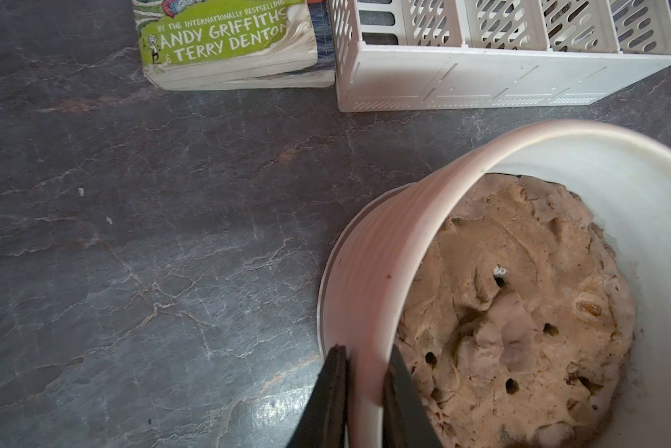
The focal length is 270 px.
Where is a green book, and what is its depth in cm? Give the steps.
Location: (227, 26)
Opposite edges: (136, 27), (312, 27)
Apparent size = 312 − 136 = 176 px
True size ≈ 13.1 cm
Distance from the camera = focal length × true size / apparent size = 270 × 13.1 / 176 = 20.1 cm
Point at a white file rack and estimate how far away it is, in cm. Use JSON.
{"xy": [482, 77], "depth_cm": 24.2}
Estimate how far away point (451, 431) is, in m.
0.117
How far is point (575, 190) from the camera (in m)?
0.139
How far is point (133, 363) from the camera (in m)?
0.204
